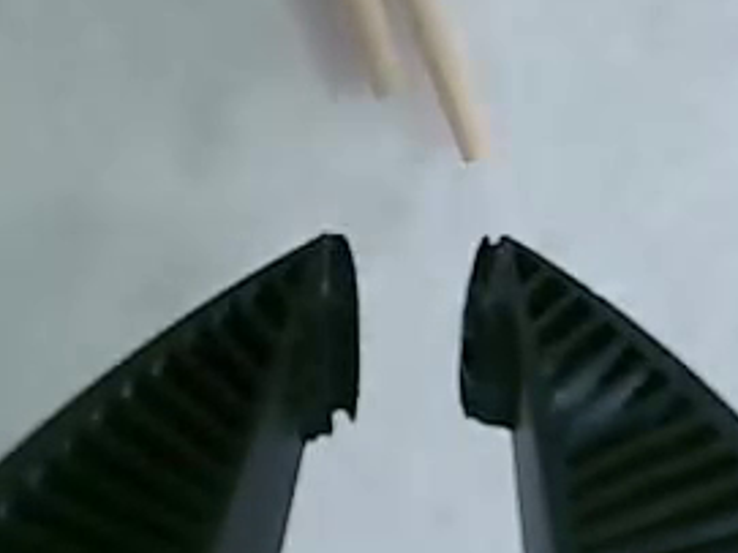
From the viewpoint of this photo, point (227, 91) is 160 millimeters away.
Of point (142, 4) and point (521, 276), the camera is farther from point (142, 4).
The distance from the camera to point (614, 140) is 167 millimeters.
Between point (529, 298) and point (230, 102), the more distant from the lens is point (230, 102).
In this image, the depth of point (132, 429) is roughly 107 millimeters.
